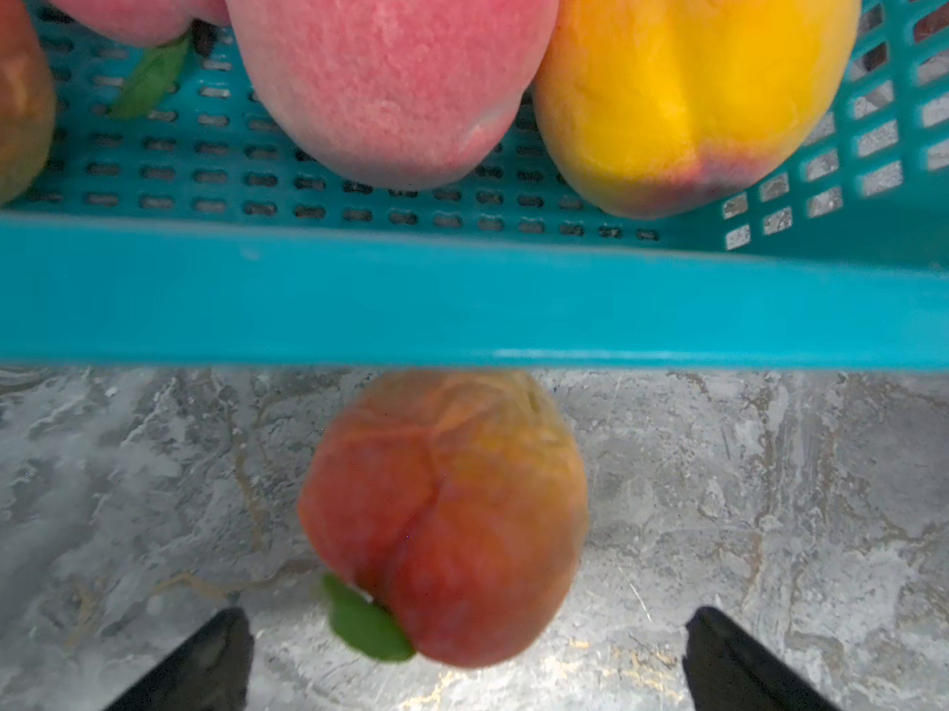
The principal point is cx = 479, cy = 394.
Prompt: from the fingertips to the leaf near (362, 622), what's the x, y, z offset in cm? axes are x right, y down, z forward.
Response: (-2.1, -0.7, -0.9)

